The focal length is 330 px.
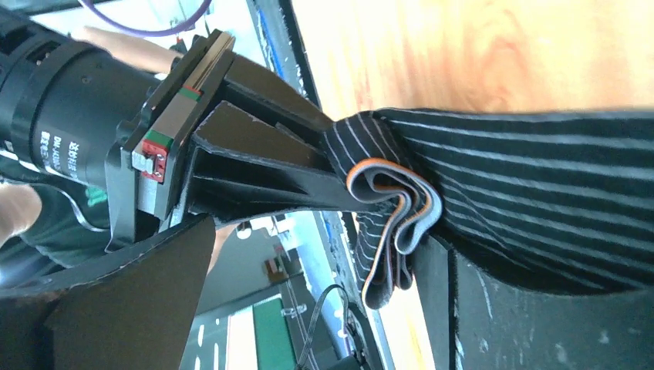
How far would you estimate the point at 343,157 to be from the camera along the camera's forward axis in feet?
0.394

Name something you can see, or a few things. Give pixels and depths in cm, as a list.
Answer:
- folded waistband (401, 207): 12.4 cm

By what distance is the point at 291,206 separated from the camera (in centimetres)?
15.3

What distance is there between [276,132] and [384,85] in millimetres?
55

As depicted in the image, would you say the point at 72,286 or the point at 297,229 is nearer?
the point at 72,286

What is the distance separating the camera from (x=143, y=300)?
0.301ft

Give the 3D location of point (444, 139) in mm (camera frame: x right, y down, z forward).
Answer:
(39, -14, 106)

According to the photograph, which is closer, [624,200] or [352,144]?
[624,200]

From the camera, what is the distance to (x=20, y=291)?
6.1 centimetres

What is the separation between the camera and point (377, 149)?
0.116 m

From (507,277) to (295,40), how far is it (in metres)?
0.247

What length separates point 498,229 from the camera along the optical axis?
0.312 ft

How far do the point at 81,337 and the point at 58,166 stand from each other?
8.8 centimetres

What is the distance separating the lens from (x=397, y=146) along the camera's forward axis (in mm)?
119

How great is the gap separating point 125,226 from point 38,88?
0.059m

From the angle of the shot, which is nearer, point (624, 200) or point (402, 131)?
point (624, 200)

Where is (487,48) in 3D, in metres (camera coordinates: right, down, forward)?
(0.043, -0.036, 0.087)

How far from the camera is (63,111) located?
12.0 centimetres
